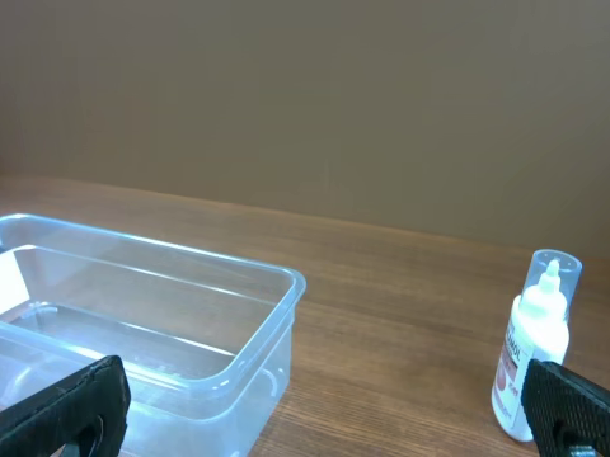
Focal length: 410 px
farther object (the surface at [446, 287] | the surface at [46, 152]): The surface at [46, 152]
the surface at [557, 317]-to-surface at [71, 127] depth gap: 0.54 m
the surface at [80, 238] depth: 0.39 m
the surface at [249, 268] observed depth: 0.32 m
the surface at [331, 83] z distance from camera: 0.58 m
